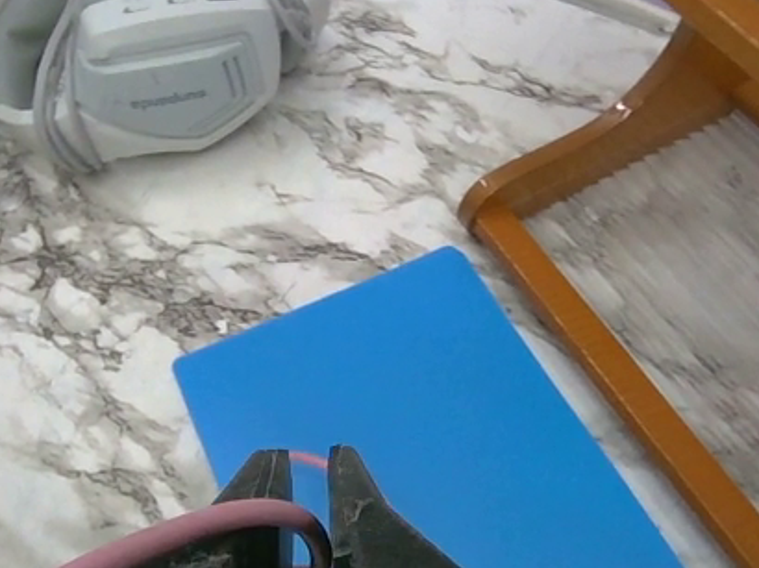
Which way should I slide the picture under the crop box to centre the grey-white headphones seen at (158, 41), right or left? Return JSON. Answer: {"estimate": "right"}
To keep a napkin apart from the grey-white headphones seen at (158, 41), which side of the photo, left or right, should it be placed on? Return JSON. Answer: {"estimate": "right"}
